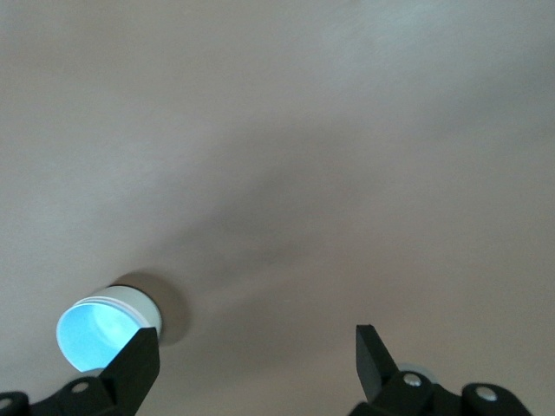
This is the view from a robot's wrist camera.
distance camera point <128, 269>
Use inches.
around 17.7 in
Looking at this photo, what's the depth of the white bowl at <146, 306>? Use inches.
around 17.1 in
How far from the camera would you say the blue bowl at <91, 335> is? Use inches.
around 16.8 in
How far away from the viewer does point <533, 72> sit? Use inches.
around 12.4 in
Point <339, 120> is how far from the camera? Use inches.
around 13.9 in
For my depth test, please say which of point <17, 63> and point <435, 42> is the farther object.
point <17, 63>
